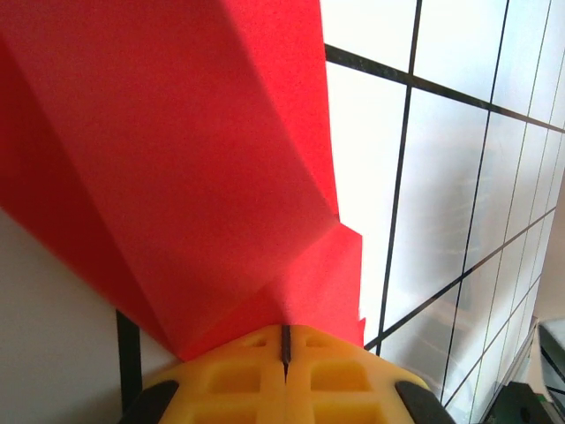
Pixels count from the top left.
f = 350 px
Input: Estimate the true distance between the surface at (33, 264) and the surface at (296, 262).
1. 0.013 m
2. 0.115 m
3. 0.027 m
4. 0.055 m
Output: 4
Input: farther from camera: the surface at (296, 262) or the surface at (486, 261)?
1. the surface at (296, 262)
2. the surface at (486, 261)
Output: 2
Input: So how far away from us is the surface at (33, 264) in this picture?
1. 0.032 m
2. 0.051 m
Output: 2
Input: What's the depth to the surface at (386, 136)?
1. 0.180 m
2. 0.117 m
3. 0.428 m
4. 0.278 m
Output: 2
Input: The surface at (433, 110) closer than the surface at (64, 40)?
1. No
2. Yes
Output: 1
Input: What's the camera's distance to the surface at (220, 97)?
1. 0.140 m
2. 0.065 m
Output: 2
Input: What distance separates the surface at (220, 97) from the surface at (433, 110)?
1. 0.375 m
2. 0.107 m
3. 0.162 m
4. 0.246 m
Output: 2
